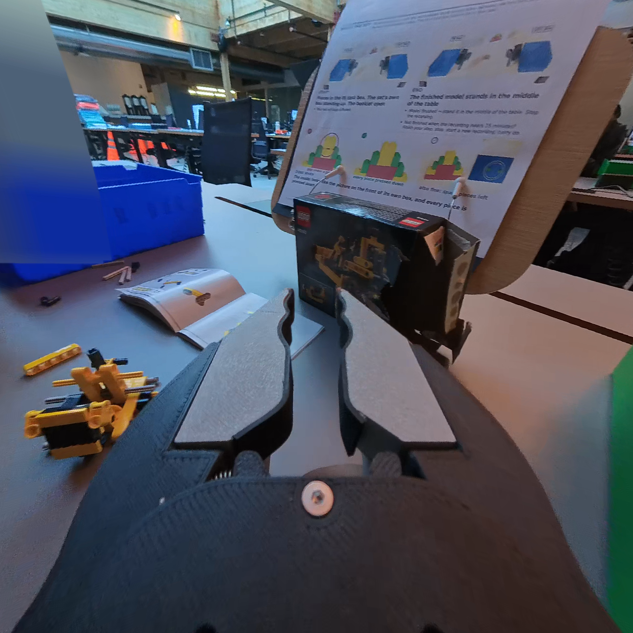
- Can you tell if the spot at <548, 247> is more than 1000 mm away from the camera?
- yep
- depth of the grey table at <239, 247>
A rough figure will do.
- 478 mm.
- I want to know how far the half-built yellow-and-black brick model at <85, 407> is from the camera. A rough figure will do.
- About 161 mm from the camera.
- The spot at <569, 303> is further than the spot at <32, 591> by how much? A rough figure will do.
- 236 mm behind.
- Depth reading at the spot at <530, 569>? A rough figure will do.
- It's about 42 mm away.
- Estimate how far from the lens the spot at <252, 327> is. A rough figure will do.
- Around 103 mm.
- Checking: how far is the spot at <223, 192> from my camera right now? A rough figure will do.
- About 835 mm from the camera.
